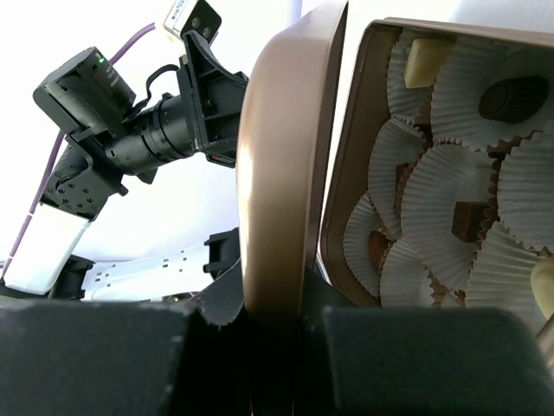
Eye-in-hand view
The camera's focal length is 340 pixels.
Q1. Next: point [367, 42] or point [42, 243], which is closer to the camera?
A1. Point [367, 42]

Q2. Distance from point [291, 21] to point [153, 115]? No need to be exact.
A2. Approximately 45 centimetres

Q3. What depth would a depth sensor at the camera report for point [21, 172]? No need to be exact.
A3. Approximately 68 centimetres

Q4. Do you think point [153, 115] or point [291, 21] is closer to the camera?
A4. Point [153, 115]

Q5. What distance separates point [498, 131] from the camera? No need to be exact.
A5. Approximately 16 centimetres

Q6. I want to know how far point [225, 295] is from the camera. No need to be exact.
A6. Approximately 9 centimetres

